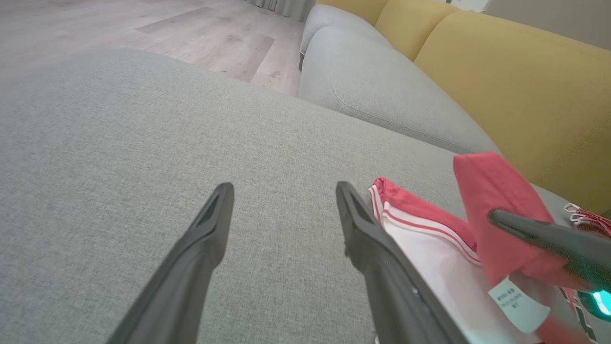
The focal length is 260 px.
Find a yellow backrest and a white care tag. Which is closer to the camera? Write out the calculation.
Yellow backrest: pixel (533, 82), depth ≈ 74.1 cm
White care tag: pixel (524, 310), depth ≈ 17.1 cm
Compare the depths: 17.1 < 74.1
Closer to the camera: white care tag
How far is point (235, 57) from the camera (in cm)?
160.3
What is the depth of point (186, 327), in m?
0.06
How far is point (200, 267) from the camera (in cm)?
7.1
